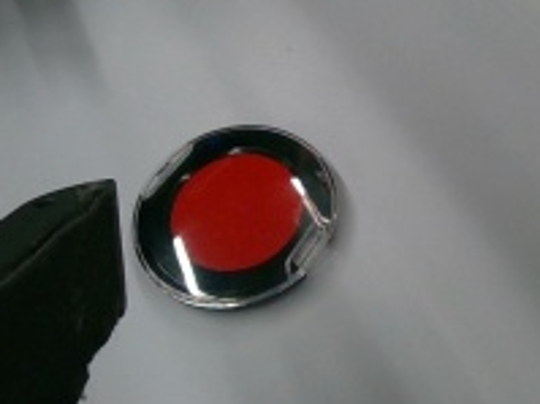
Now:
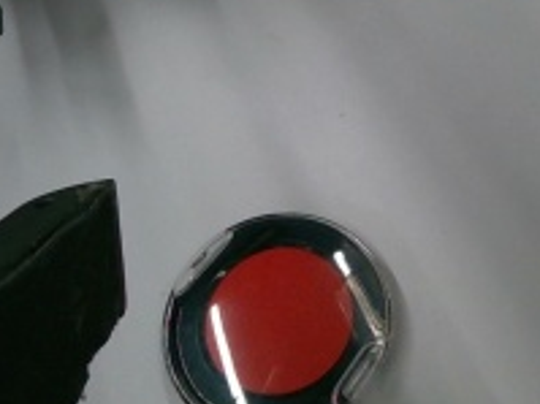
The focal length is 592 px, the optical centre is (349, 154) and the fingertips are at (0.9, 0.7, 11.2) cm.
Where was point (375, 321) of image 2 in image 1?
[322, 209]
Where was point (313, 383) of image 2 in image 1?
[266, 260]
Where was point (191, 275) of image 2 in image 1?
[156, 181]
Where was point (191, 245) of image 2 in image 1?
[155, 158]
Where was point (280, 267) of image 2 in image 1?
[237, 169]
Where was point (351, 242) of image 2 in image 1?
[301, 147]
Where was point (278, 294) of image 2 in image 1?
[235, 191]
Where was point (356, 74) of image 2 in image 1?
[302, 17]
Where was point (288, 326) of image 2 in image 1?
[245, 216]
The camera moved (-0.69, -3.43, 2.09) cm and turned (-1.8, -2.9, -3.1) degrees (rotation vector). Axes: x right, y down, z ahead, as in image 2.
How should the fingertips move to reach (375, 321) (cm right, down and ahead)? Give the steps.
Same point in image 1: (322, 209)
Lens distortion: small
With the camera's turn undone = (322, 209) rotated by (1.8, 2.9, 3.1) degrees = (350, 190)
Disparity in y = 190 − 321 = -131 px
Pixels from centre = 190 − 154 = 36 px
Depth = (focal length × move down − pixels from centre × move ahead) / disparity = (592 × (-3.43) − 36 × 2.09) / (-131) = (-2030.56 − 75.24) / (-131) = -2105.8 / (-131) = 16.1 cm
Right of the camera = (x − centre x) × depth / focal length = (375 − 349) × 16.1 / 592 = 0.7 cm
Down from the camera = (y − centre y) × depth / focal length = (321 − 154) × 16.1 / 592 = 4.5 cm
From the fingertips = (right, down, depth) − fingertips = (0.7, 4.5, 16.1) − (0.9, 0.7, 11.2) = (-0.2, 3.8, 4.9) cm
Between the fingers? no
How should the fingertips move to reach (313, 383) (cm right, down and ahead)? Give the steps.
Same point in image 1: (266, 260)
Lens distortion: small
With the camera's turn undone = (266, 260) rotated by (1.8, 2.9, 3.1) degrees = (292, 237)
Disparity in y = 237 − 383 = -146 px
Pixels from centre = 237 − 154 = 83 px
Depth = (focal length × move down − pixels from centre × move ahead) / disparity = (592 × (-3.43) − 83 × 2.09) / (-146) = (-2030.56 − 173.47) / (-146) = -2204.03 / (-146) = 15.1 cm
Right of the camera = (x − centre x) × depth / focal length = (313 − 349) × 15.1 / 592 = -0.9 cm
Down from the camera = (y − centre y) × depth / focal length = (383 − 154) × 15.1 / 592 = 5.8 cm
From the fingertips = (right, down, depth) − fingertips = (-0.9, 5.8, 15.1) − (0.9, 0.7, 11.2) = (-1.8, 5.1, 3.9) cm
Between the fingers? no
